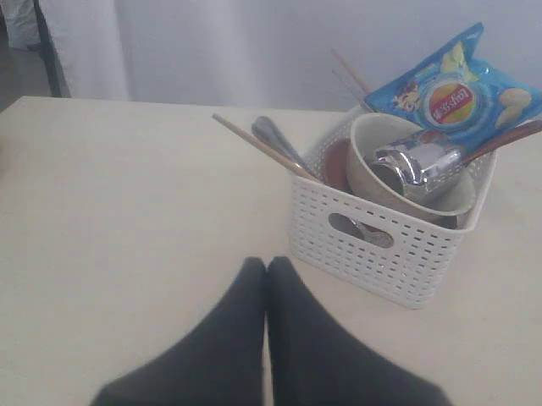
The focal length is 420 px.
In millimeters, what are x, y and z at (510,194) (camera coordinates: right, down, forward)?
(308, 13, 539)

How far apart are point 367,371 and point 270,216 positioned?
40.0cm

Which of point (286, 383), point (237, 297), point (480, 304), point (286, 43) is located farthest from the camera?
point (286, 43)

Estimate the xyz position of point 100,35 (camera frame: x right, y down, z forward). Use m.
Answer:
(-0.328, -0.289, 0.815)

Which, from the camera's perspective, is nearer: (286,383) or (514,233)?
(286,383)

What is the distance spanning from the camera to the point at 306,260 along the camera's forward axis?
0.395 meters

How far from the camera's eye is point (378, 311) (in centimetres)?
36.3

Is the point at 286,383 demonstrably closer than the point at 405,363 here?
Yes

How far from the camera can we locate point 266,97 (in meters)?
0.901

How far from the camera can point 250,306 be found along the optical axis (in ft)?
0.284

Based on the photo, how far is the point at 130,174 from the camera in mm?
512

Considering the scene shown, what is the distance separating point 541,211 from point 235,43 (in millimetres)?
602

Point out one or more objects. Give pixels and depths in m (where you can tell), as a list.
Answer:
- cream bowl (373, 181): 0.322 m
- steel cup (419, 165): 0.360 m
- reddish-brown plate (332, 165): 0.373 m
- white basket (398, 255): 0.326 m
- blue chip bag (453, 94): 0.418 m
- steel handle (275, 136)

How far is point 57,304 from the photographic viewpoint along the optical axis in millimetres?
345

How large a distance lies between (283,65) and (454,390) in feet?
2.265

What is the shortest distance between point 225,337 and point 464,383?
0.308 metres

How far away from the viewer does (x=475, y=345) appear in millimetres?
342

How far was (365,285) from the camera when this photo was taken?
14.55 inches
